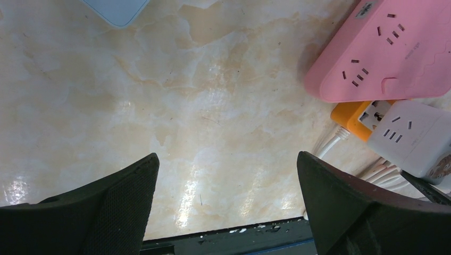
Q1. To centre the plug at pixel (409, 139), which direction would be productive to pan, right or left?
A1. right

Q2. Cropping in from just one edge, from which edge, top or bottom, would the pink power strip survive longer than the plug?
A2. bottom

